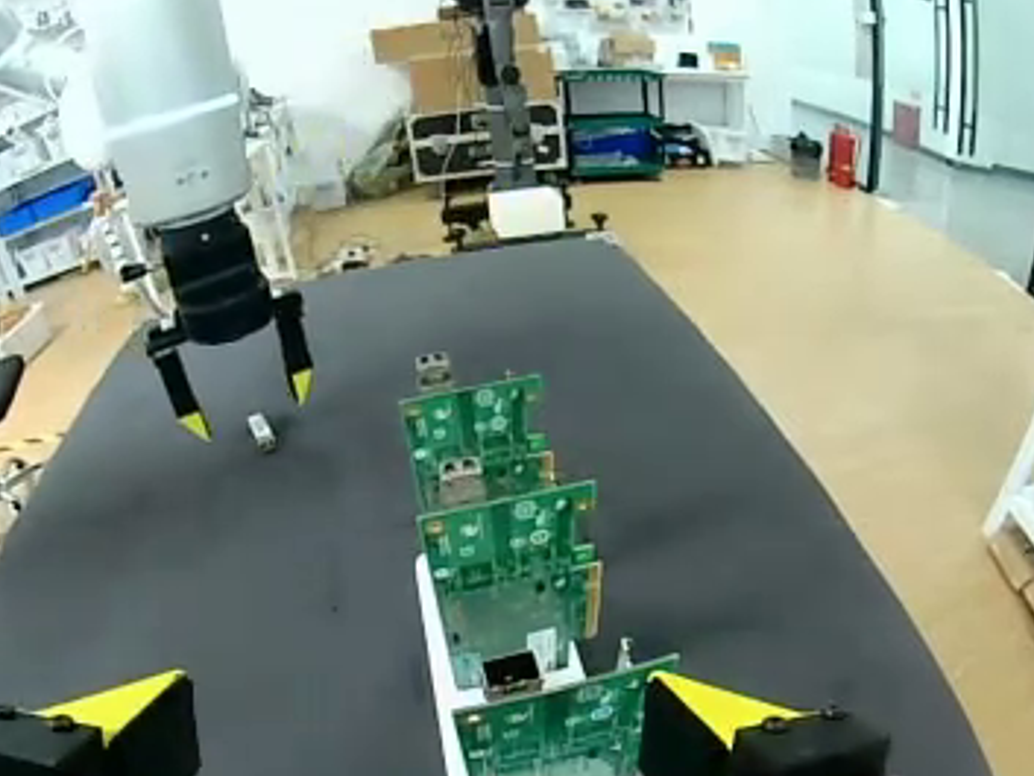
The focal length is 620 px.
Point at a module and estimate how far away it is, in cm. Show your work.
Position in the image: (517, 572)
Edge pixels: (440, 607), (598, 575)
Apparent size = sqrt((598 - 440)^2 + (607 - 575)^2) = 161 px
Physical size: about 6.6 cm
Depth = focal length * physical size / apparent size = 620 * 6.6 / 161 = 25.4 cm
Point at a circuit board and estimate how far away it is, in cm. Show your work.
Position in the image: (511, 464)
Edge pixels: (412, 454), (533, 431)
Apparent size = sqrt((533 - 412)^2 + (454 - 431)^2) = 123 px
Physical size: about 5.7 cm
Depth = focal length * physical size / apparent size = 620 * 5.7 / 123 = 28.7 cm
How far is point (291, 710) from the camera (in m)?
0.323
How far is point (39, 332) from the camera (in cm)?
280.9
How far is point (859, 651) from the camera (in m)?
0.282
